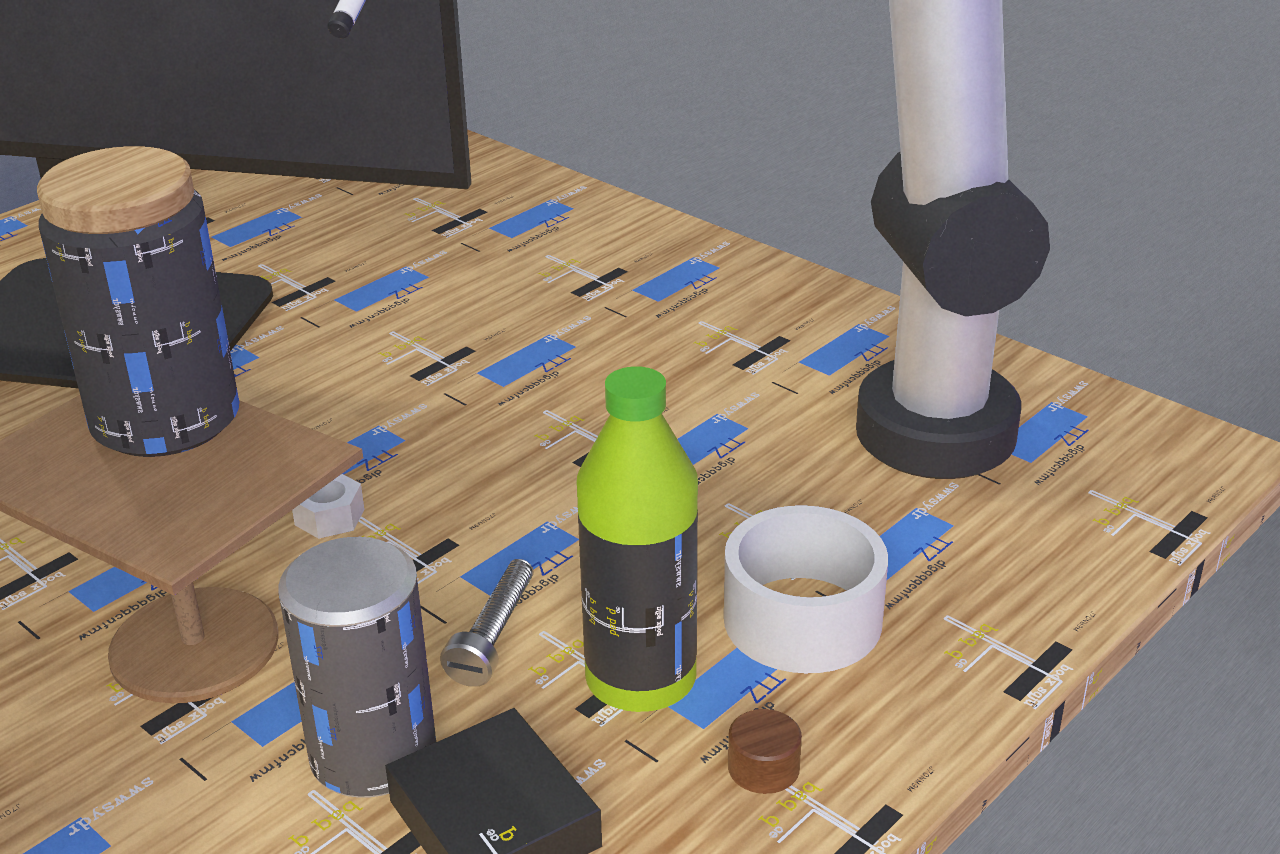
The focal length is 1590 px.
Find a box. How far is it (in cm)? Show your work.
Position in the image: (493, 794)
Edge pixels: (417, 840), (568, 772)
Span in the image = √((568 − 417)² + (840 − 772)²) = 166 px
True span ≈ 7.9 cm
Depth = focal length × true span / span in the image = 1590 × 7.9 / 166 = 75.7 cm
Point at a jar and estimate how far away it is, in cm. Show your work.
Position in the image: (138, 299)
Edge pixels: (107, 148), (168, 454)
Span in the image = √((168 − 107)² + (454 − 148)²) = 312 px
True span ≈ 15.8 cm
Depth = focal length × true span / span in the image = 1590 × 15.8 / 312 = 80.5 cm
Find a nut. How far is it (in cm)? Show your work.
Position in the image: (331, 508)
Edge pixels: (307, 531), (361, 492)
Span in the image = √((361 − 307)² + (531 − 492)²) = 67 px
True span ≈ 4.1 cm
Depth = focal length × true span / span in the image = 1590 × 4.1 / 67 = 97.3 cm
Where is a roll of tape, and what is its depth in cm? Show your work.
Position in the image: (804, 620)
Edge pixels: (724, 589), (885, 589)
Span in the image = 885 − 724 = 161 px
True span ≈ 8.8 cm
Depth = focal length × true span / span in the image = 1590 × 8.8 / 161 = 86.9 cm
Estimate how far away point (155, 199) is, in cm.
76.5
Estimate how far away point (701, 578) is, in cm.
95.2
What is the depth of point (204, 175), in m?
1.441
